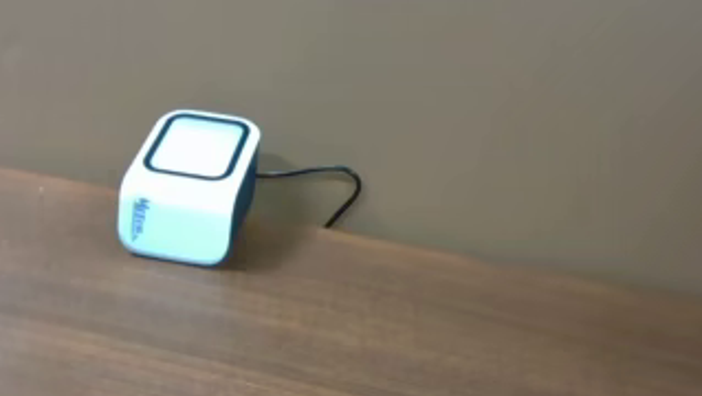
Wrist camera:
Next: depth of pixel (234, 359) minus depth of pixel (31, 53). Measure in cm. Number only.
-22.4
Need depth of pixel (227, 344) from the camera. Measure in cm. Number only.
45.7
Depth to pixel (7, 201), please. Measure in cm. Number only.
61.9
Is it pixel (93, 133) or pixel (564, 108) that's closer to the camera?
pixel (564, 108)
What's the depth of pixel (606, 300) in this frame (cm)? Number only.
58.5
